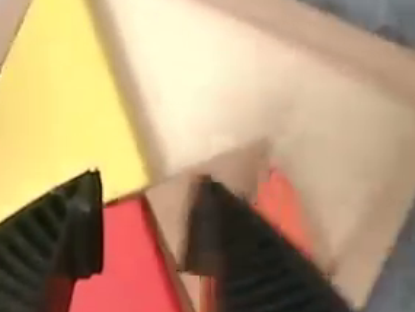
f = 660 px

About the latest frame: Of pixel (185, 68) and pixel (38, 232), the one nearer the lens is pixel (38, 232).
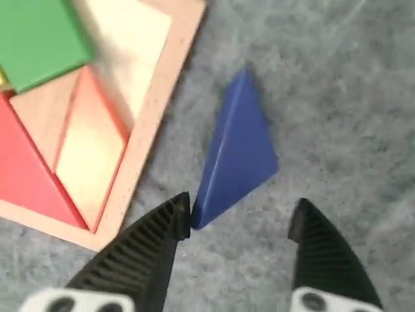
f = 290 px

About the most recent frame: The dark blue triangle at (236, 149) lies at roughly 117 millimeters from the camera.
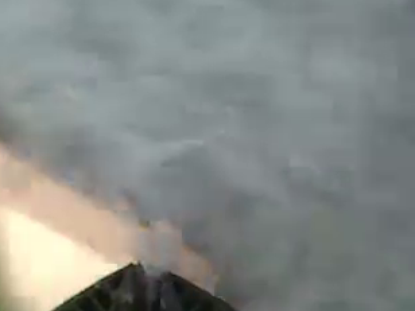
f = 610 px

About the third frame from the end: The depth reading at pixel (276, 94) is 178 millimeters.
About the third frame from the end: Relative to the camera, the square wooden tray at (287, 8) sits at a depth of 171 millimeters.
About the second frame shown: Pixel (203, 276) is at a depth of 159 millimeters.
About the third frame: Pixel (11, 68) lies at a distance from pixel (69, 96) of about 15 millimeters.
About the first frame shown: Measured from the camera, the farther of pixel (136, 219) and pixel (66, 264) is pixel (136, 219).
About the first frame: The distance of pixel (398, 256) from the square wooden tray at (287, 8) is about 70 millimeters.
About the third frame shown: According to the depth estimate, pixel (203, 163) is 146 millimeters from the camera.
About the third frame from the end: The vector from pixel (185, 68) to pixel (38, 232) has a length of 83 millimeters.
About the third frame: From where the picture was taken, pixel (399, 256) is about 149 millimeters away.
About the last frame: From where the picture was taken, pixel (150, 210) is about 145 millimeters away.
